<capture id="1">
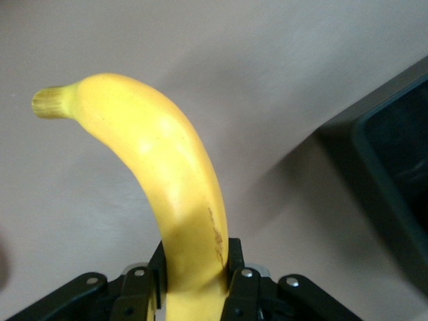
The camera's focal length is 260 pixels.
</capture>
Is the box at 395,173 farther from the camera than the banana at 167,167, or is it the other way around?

The box sits farther back.

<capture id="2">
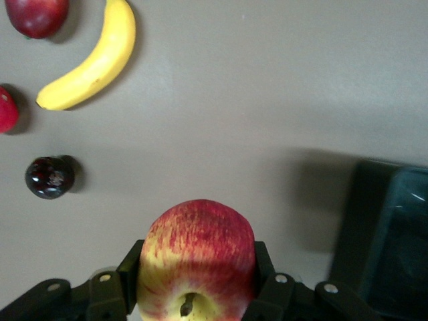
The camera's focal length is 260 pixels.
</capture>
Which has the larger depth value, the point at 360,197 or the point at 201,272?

The farther one is the point at 360,197.

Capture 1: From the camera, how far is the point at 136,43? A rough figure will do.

The depth is 28 cm.

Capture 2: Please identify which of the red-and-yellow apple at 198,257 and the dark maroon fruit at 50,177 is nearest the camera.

That would be the red-and-yellow apple.

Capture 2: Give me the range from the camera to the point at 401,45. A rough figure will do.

33 cm.

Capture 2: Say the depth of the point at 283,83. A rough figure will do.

Around 35 cm.

